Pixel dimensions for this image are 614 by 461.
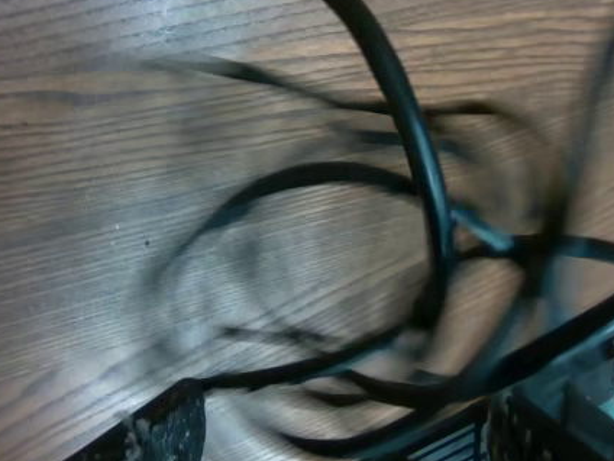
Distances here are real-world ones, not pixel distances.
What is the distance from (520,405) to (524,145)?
0.336m

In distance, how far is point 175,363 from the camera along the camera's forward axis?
32.8 centimetres

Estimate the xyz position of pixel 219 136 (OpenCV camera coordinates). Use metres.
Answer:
(-0.050, -0.054, 0.282)

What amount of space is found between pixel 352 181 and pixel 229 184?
8.4cm

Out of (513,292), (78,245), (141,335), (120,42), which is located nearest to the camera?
(120,42)

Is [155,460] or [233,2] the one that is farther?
[233,2]

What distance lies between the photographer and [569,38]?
0.343 meters

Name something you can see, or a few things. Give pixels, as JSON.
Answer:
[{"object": "cables", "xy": [432, 194]}]

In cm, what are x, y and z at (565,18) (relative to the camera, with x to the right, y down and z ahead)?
(19.3, -15.9, 33.5)

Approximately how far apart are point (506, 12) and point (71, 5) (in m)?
0.266

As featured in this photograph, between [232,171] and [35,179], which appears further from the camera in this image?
[232,171]

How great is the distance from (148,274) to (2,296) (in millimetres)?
75

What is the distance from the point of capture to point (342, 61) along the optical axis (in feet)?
0.954

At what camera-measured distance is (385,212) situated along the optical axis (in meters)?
0.343

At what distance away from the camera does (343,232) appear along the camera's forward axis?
1.106 ft

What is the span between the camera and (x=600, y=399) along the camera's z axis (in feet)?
1.680

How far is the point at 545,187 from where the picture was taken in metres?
0.393

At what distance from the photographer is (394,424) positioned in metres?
0.435
